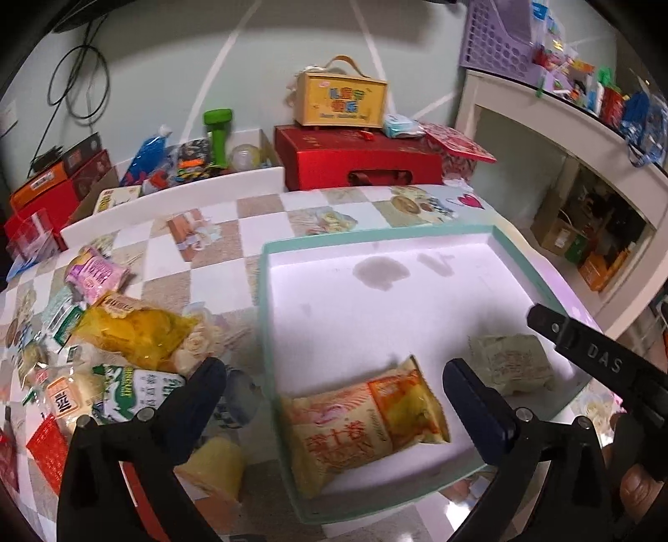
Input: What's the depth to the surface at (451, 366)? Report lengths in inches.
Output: 3.9 in.
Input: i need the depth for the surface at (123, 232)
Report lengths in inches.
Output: 10.4 in.
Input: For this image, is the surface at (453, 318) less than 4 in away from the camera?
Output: No.
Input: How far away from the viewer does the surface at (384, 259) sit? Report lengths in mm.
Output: 270 mm.
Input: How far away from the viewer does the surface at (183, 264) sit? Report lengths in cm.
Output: 24.8 cm.
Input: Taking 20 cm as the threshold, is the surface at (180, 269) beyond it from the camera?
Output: Yes.
